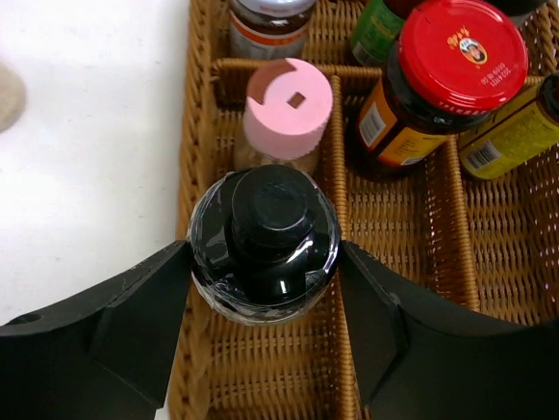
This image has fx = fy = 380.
Measured from the camera, point (369, 394) is 103 mm away.
The distance from point (114, 71) to point (369, 394) is 322 mm.
The distance between the lens and point (88, 71) is 317 mm.
Measured from the camera, point (137, 375) is 94 mm away.
The distance between the lens and point (352, 177) is 312 mm.
The actual distance between point (352, 177) and point (142, 169) is close to 172 mm.
The camera sees point (142, 169) at a depth of 302 mm.
The camera depth at point (363, 18) is 286 mm.
